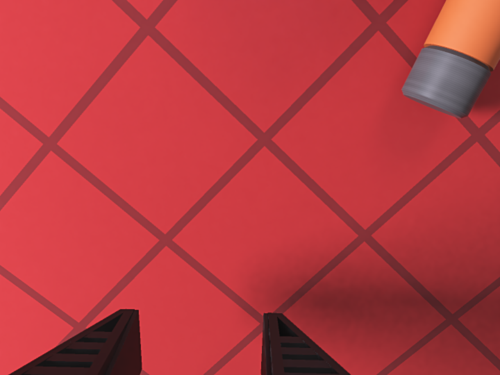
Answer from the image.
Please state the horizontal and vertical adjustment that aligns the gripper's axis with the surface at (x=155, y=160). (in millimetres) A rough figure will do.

14mm left, 39mm up

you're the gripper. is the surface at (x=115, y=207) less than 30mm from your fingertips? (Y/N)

N

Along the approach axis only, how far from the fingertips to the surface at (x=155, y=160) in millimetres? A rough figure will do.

23mm

